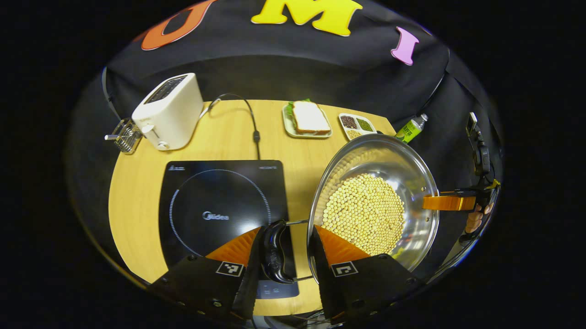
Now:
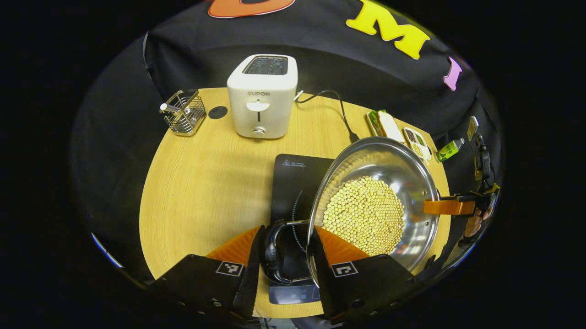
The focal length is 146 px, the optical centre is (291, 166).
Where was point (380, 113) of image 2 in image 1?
[296, 103]
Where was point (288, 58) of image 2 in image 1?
[187, 76]
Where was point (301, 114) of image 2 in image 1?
[209, 122]
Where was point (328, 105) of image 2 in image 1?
[240, 107]
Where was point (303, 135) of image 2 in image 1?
[204, 141]
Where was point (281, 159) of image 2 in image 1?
[169, 166]
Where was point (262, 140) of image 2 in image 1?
[171, 151]
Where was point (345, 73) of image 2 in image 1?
[264, 70]
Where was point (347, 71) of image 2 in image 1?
[265, 68]
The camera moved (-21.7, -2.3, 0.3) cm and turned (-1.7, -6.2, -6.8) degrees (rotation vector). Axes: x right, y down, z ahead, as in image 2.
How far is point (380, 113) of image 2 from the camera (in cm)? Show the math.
In image 1: (296, 103)
Lens distortion: too large to triangulate
Depth ≈ 40.4 cm
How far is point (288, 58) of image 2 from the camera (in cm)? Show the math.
In image 1: (187, 76)
Lens distortion: too large to triangulate
Depth ≈ 26.0 cm
